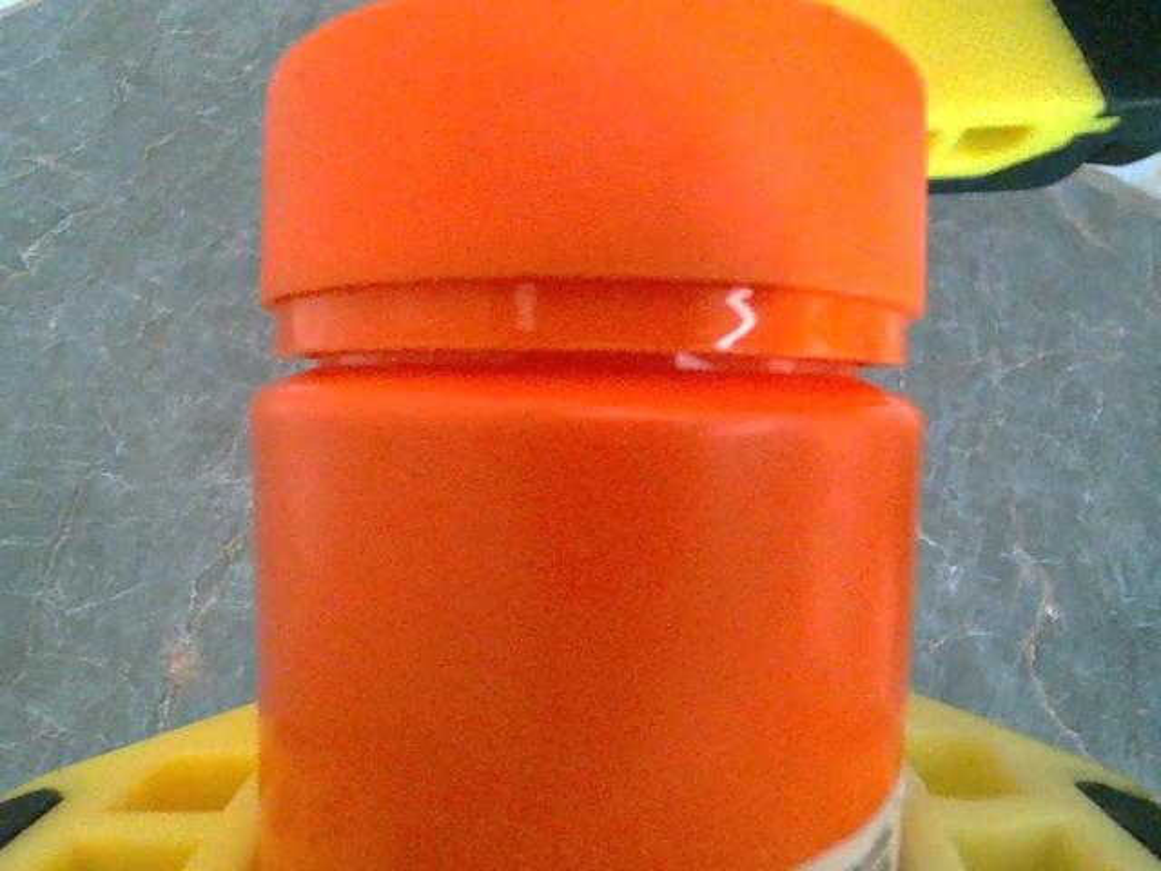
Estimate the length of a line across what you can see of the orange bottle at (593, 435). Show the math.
True size ≈ 5.3 cm
Edge pixels: (254, 435), (918, 435)
Size in pixels = 918 − 254 = 664 px
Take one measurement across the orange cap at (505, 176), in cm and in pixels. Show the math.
True size ≈ 5.3 cm
Edge pixels: (265, 174), (925, 182)
Size in pixels = √((925 − 265)² + (182 − 174)²) = 660 px
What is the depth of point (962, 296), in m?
0.412
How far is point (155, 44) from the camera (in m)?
0.408
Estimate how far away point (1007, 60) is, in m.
0.096
